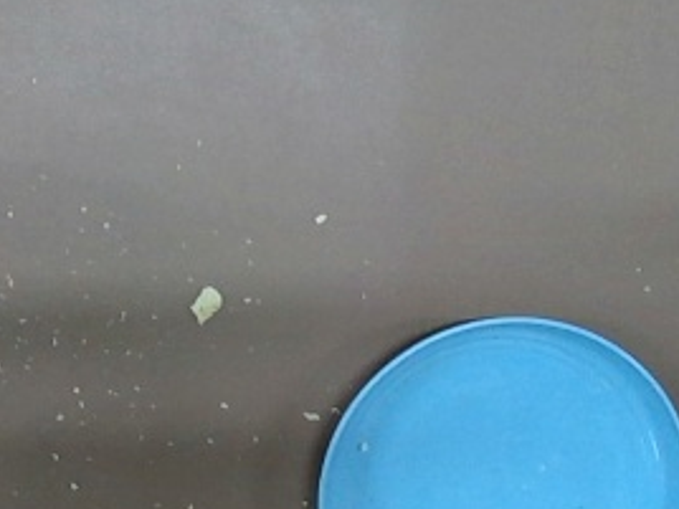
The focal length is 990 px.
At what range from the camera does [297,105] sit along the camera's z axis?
1.690ft

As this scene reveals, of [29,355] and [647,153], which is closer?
[29,355]

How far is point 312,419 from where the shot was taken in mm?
536

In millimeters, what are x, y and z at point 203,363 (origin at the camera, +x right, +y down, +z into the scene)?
(-73, 58, 522)

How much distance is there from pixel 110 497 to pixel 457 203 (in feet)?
0.802

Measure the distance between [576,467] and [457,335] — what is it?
100 mm

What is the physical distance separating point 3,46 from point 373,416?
274 mm

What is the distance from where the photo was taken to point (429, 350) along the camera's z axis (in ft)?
1.752

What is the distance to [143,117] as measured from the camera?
502 mm

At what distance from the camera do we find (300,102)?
0.515m

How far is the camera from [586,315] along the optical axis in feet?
1.821

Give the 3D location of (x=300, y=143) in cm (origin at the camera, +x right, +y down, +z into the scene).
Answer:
(-2.2, -5.8, 51.8)

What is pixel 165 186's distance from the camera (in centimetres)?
50.8

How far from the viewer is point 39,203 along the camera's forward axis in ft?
1.631

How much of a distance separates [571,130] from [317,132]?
13.2 centimetres

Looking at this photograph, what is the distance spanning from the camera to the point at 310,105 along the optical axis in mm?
516

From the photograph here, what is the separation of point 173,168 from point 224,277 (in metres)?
0.063

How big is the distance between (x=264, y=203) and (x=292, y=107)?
5.2 cm

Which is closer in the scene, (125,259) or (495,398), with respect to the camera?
(125,259)

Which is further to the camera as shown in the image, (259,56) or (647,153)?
(647,153)

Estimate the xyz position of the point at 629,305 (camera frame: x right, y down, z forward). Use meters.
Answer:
(0.151, 0.027, 0.558)
